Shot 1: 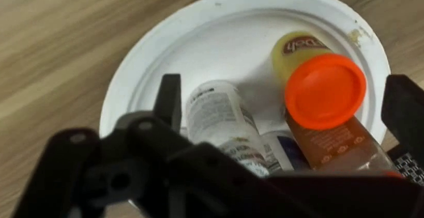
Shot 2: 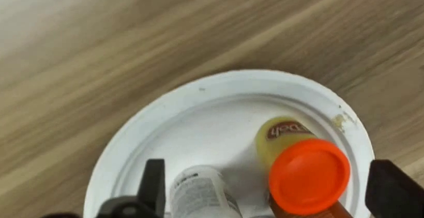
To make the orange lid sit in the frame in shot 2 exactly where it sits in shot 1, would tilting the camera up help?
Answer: no
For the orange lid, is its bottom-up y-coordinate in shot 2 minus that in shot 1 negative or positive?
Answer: negative
